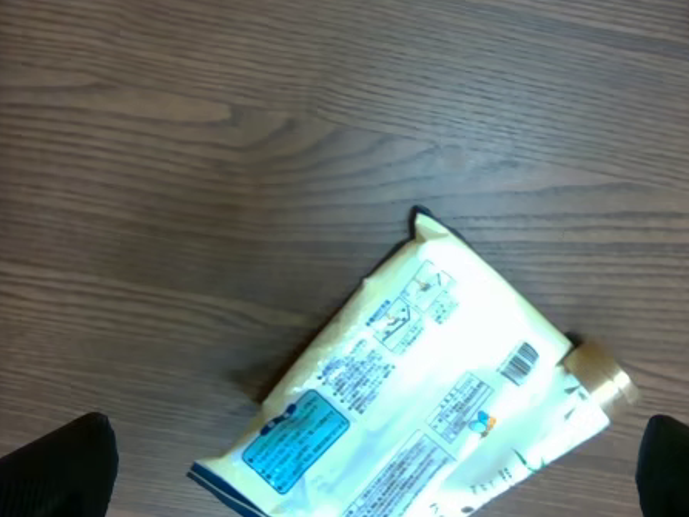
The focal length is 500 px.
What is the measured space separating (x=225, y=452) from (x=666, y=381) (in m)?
0.303

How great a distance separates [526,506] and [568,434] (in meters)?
0.094

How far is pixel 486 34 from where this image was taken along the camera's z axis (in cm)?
31.4

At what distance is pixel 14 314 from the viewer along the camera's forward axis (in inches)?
13.31

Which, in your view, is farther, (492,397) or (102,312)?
(102,312)

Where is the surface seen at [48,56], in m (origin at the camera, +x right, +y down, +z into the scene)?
(-0.183, -0.125, 0.318)

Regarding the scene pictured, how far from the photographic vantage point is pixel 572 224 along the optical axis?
1.077 feet

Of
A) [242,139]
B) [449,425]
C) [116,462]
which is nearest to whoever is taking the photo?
[116,462]

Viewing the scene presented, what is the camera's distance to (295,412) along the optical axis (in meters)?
0.303

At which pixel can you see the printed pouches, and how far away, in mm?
[415, 389], 307 mm

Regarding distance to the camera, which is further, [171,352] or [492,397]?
[171,352]

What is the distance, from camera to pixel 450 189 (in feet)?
1.069

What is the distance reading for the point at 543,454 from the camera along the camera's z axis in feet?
0.971

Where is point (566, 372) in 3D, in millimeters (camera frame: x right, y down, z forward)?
(139, 71, 305)

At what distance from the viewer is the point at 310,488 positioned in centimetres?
29.1

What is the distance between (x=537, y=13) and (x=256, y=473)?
12.97 inches

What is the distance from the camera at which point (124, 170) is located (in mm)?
326
